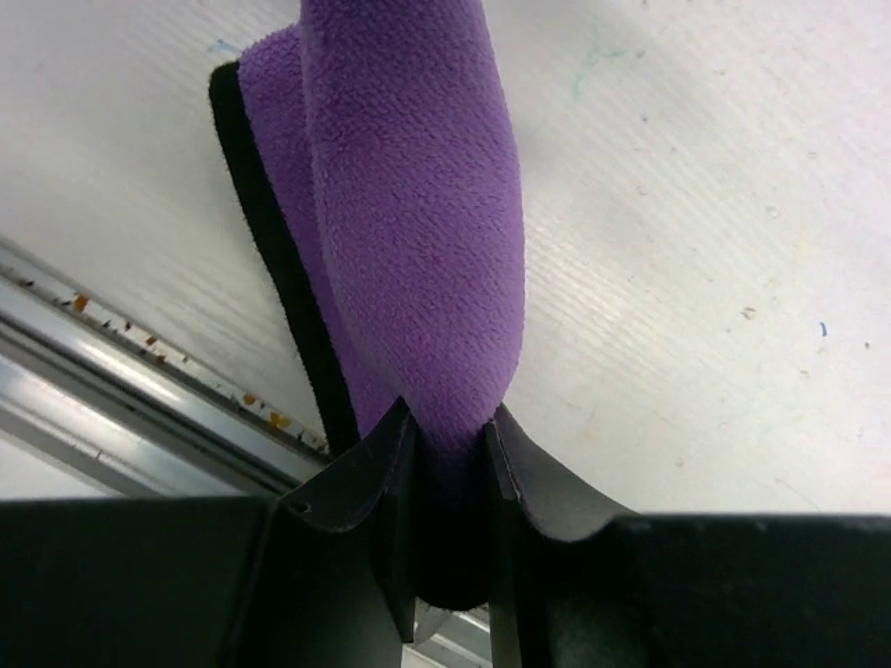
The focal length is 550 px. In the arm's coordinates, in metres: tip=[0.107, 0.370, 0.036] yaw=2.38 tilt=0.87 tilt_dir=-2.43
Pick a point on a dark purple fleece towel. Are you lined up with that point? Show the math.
Dark purple fleece towel: pixel (415, 167)
Where the gripper would land if lowered straight down: (451, 408)
Error right in the image ~ -0.010 m
Error up in the image ~ 0.057 m
Image right, in the arm's axes = (cos(yaw), sin(yaw)) = (cos(2.38), sin(2.38)) = (-0.724, 0.690)
Image up, in the arm's axes = (-sin(yaw), cos(yaw)) = (-0.690, -0.724)
Move = error right * image right + error up * image up = -0.010 * (-0.724, 0.690) + 0.057 * (-0.690, -0.724) = (-0.032, -0.048) m
Goal = tip + move = (0.107, 0.370) + (-0.032, -0.048) = (0.075, 0.322) m
Length of the move = sqrt((-0.032)**2 + (-0.048)**2) = 0.058 m
Lined up (within 0.02 m)? 0.058 >= 0.02, so no
